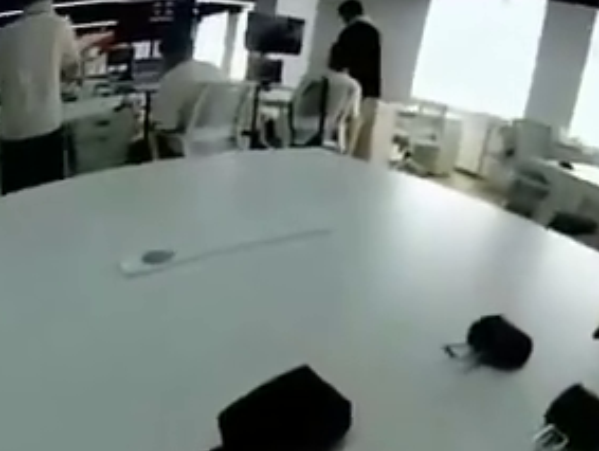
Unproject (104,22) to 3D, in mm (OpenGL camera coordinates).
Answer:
(-2538, 2781, -5048)

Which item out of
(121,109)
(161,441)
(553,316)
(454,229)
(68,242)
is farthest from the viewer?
(121,109)

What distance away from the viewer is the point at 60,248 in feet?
1.766

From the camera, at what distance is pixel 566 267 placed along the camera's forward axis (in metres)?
0.568

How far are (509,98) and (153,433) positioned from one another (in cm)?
478.4

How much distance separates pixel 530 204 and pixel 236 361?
214.0 centimetres

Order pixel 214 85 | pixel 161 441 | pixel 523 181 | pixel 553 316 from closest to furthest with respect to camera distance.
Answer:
pixel 161 441, pixel 553 316, pixel 523 181, pixel 214 85

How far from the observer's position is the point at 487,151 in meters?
3.916

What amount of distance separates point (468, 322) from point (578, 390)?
135 millimetres

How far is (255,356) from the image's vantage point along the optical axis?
336mm

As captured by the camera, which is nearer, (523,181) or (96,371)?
(96,371)

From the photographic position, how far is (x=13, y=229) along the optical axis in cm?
61.8

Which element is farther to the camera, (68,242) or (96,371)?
(68,242)

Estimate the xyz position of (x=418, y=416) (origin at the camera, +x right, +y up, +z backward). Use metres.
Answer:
(0.080, -0.129, -0.278)

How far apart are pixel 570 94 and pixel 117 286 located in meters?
4.525

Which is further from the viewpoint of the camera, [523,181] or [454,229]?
[523,181]

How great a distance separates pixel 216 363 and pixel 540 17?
15.981 feet

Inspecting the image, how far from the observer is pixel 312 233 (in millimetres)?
592

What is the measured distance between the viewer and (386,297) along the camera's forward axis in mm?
436

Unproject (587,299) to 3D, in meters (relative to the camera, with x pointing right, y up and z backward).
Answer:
(0.358, -0.075, -0.474)

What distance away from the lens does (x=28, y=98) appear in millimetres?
1887

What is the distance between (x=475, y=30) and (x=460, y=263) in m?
4.801

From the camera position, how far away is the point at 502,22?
4.156 meters
